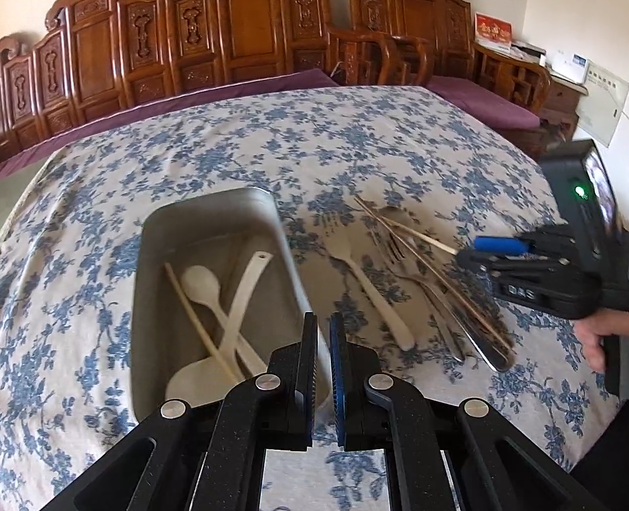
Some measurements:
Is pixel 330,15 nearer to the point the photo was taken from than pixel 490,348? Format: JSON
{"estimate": false}
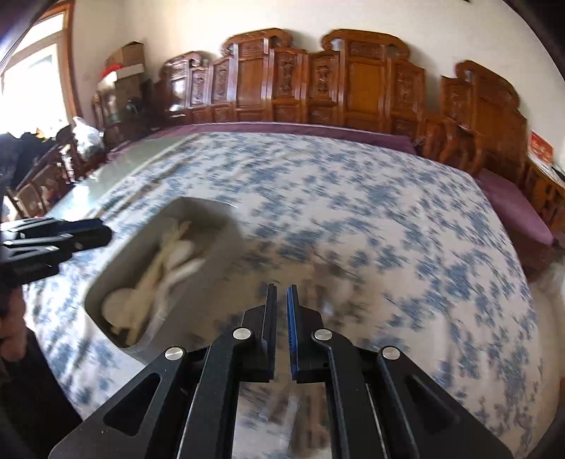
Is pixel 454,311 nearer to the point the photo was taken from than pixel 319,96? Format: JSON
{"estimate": true}
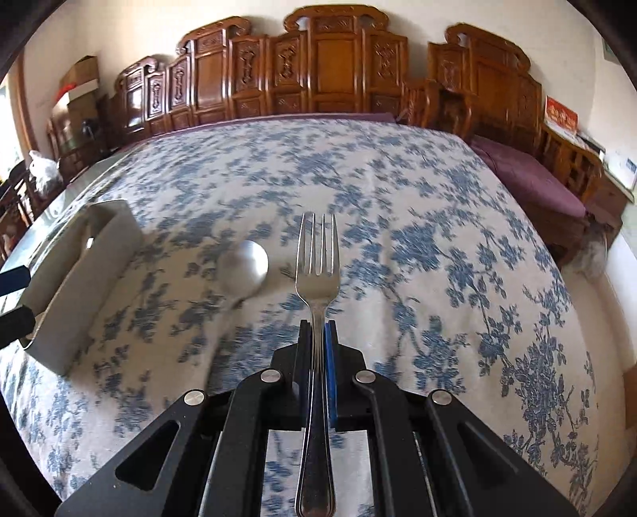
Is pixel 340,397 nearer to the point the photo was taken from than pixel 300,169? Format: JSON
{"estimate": true}
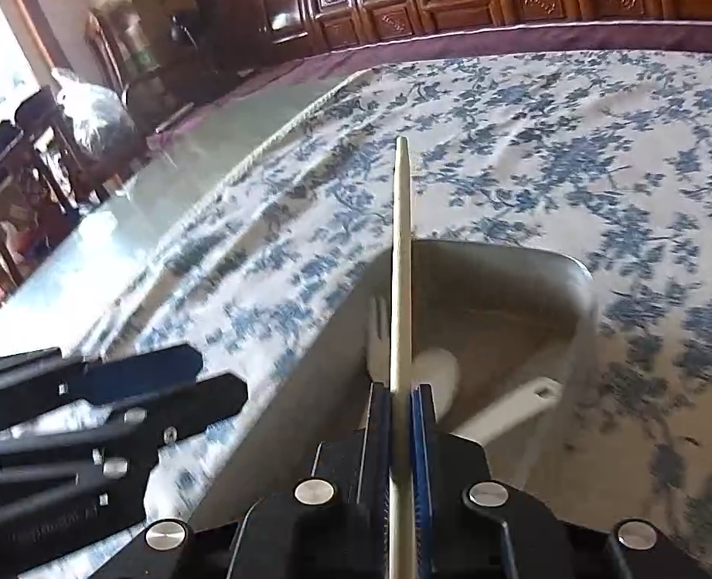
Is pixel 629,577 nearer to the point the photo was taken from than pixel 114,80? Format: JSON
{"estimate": true}
